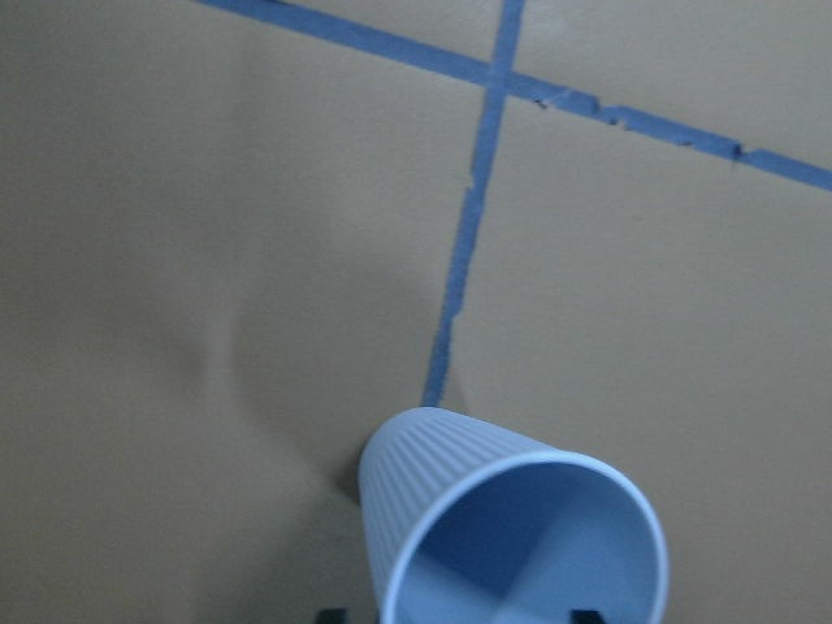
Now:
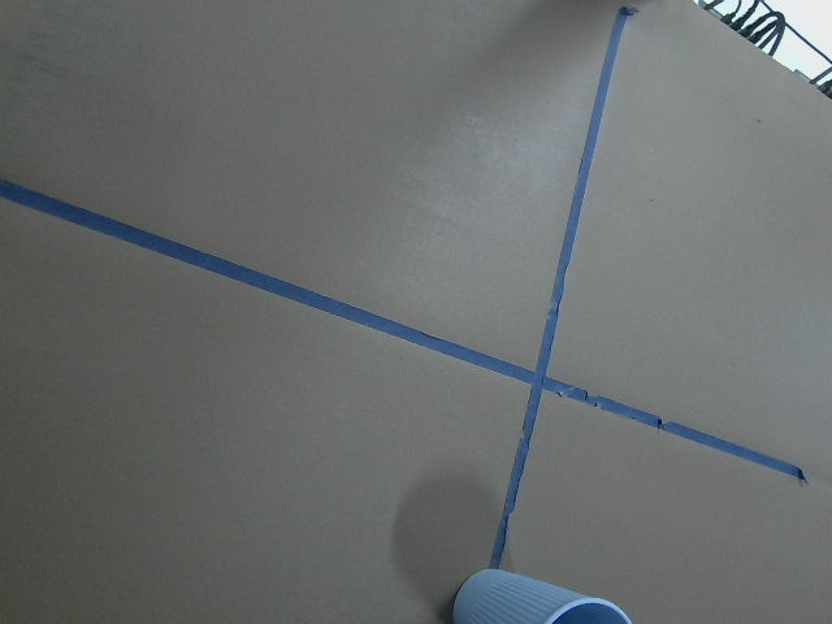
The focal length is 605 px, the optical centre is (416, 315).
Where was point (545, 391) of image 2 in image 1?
[513, 100]
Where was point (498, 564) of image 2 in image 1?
[437, 400]
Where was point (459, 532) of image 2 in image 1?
[361, 350]
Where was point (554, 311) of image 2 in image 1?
out of view
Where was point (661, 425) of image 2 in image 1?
[739, 156]
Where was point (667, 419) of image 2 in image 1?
[752, 145]
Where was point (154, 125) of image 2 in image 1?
out of view
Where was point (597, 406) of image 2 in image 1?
[616, 124]
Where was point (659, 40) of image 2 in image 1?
out of view
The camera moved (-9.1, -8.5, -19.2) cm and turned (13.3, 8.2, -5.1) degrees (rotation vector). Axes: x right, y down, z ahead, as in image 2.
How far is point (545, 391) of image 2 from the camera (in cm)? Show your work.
Match in image 1: (513, 100)
Lens distortion: small
With the camera's turn undone = (513, 100) rotated by (-13.3, -8.2, 5.1) degrees = (434, 255)
Disparity in y = 255 − 391 = -136 px
Pixels from centre = 255 − 315 = -60 px
Depth = (focal length × move down − pixels from centre × move ahead) / disparity = (605 × (-8.5) − (-60) × (-19.2)) / (-136) = (-5142.5 − 1152) / (-136) = -6294.5 / (-136) = 46.3 cm
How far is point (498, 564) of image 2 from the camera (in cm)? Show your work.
Match in image 1: (437, 400)
Lens distortion: small
With the camera's turn undone = (437, 400) rotated by (-13.3, -8.2, 5.1) degrees = (334, 550)
Disparity in x = 334 − 498 = -164 px
Pixels from centre = 334 − 416 = -82 px
Depth = (focal length × move right − pixels from centre × move ahead) / disparity = (605 × (-9.1) − (-82) × (-19.2)) / (-164) = (-5505.5 − 1574.4) / (-164) = -7079.9 / (-164) = 43.2 cm
